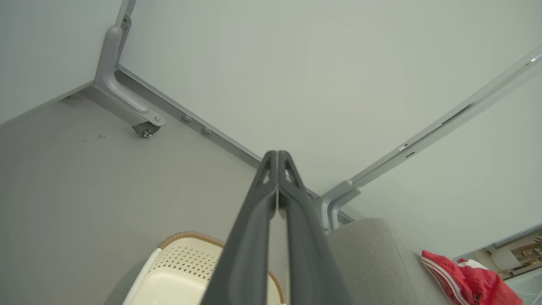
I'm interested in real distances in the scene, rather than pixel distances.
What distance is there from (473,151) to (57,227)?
1198mm

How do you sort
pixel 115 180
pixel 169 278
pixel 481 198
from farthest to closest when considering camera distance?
pixel 481 198, pixel 115 180, pixel 169 278

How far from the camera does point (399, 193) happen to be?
873 mm

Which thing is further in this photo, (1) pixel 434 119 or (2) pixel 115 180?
(1) pixel 434 119

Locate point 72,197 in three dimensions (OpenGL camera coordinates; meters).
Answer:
(-0.411, -0.105, -0.411)

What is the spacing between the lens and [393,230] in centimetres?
58.1

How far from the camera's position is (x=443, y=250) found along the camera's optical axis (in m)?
1.094

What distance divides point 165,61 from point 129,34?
0.371ft

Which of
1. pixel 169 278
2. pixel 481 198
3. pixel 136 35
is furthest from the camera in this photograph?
pixel 481 198

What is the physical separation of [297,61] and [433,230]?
1.068 meters

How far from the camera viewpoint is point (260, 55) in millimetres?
584

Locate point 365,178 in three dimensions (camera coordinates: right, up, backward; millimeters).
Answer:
(380, -127, -839)

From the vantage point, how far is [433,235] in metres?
1.029

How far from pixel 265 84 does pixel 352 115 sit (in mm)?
298

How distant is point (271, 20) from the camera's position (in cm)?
53.1

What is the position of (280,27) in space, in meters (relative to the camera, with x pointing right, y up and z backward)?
(0.024, 0.312, -0.540)

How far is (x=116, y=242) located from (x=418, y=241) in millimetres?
780

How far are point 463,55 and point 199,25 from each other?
28.59 inches

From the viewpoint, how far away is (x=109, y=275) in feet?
1.236

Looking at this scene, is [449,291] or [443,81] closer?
[449,291]

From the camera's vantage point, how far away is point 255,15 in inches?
20.68

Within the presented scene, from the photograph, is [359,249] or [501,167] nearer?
[359,249]

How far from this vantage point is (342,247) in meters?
0.628
